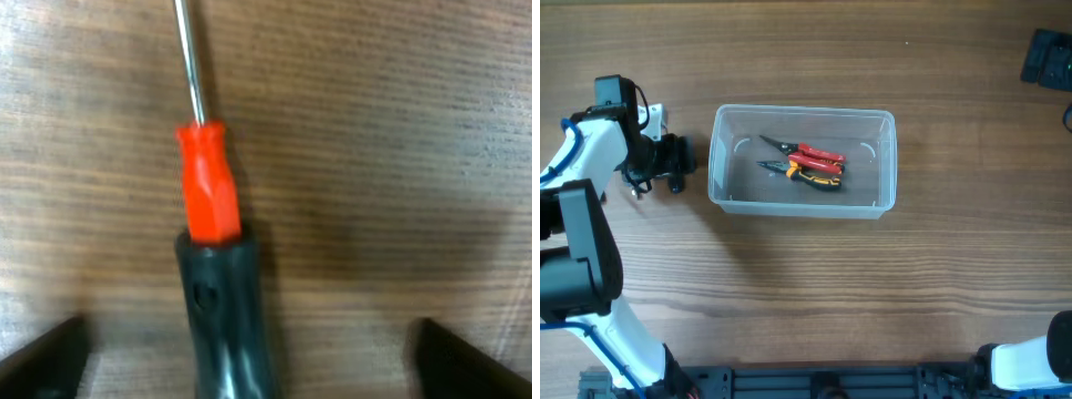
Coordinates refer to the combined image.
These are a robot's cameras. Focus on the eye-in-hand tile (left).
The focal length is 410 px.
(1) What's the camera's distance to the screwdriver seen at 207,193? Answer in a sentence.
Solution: Along the camera's viewing axis, the screwdriver seen at 207,193 is 8.2cm out.
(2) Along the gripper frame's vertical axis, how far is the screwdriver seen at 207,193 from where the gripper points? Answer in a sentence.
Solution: In the gripper frame, the vertical correction needed to align with the screwdriver seen at 207,193 is 3.6cm up.
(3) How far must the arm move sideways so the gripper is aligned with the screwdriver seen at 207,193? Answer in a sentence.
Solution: Measured left/right from the fingertips, the screwdriver seen at 207,193 sits 0.9cm to the left.
